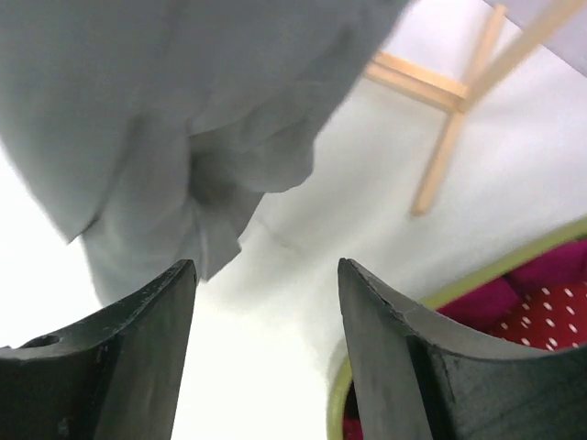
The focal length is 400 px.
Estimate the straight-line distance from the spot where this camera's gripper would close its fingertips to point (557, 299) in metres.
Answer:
0.210

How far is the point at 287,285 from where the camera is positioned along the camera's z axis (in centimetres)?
43.2

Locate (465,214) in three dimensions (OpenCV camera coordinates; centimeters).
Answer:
(19.1, -0.6, 45.4)

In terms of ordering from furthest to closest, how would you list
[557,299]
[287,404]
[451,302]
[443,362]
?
[287,404]
[451,302]
[557,299]
[443,362]

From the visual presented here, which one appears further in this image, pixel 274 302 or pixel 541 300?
pixel 274 302

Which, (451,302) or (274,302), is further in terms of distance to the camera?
(274,302)

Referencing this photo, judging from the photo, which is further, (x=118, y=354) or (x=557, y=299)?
(x=557, y=299)

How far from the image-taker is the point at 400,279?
43.9 centimetres

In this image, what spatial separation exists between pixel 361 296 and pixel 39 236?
0.438m

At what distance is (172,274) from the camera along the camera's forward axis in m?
0.122

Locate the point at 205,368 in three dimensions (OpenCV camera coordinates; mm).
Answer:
(-93, 157, 414)

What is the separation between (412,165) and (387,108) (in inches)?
2.90

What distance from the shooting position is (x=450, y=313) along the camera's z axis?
29.5cm

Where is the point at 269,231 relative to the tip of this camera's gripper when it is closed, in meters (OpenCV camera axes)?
(-0.017, -0.004, 0.292)

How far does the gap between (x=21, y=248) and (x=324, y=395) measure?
0.370 meters

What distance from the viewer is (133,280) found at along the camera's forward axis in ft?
0.755

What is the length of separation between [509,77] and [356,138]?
200 mm

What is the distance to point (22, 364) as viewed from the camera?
44 millimetres

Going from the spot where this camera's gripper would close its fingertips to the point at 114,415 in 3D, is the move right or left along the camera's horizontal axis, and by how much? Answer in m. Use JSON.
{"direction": "left", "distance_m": 0.022}

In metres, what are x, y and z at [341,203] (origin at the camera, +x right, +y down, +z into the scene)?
(0.053, -0.018, 0.450)

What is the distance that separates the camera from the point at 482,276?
0.901ft

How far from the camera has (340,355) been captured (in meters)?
0.423

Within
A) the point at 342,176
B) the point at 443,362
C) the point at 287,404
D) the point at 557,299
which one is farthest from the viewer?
the point at 342,176

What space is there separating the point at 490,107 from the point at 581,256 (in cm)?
23.1

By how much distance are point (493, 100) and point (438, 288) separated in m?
0.232

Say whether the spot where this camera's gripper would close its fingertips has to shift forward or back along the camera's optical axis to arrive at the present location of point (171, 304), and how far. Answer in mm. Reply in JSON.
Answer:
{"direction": "back", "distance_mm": 39}

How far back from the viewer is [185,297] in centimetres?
13.1
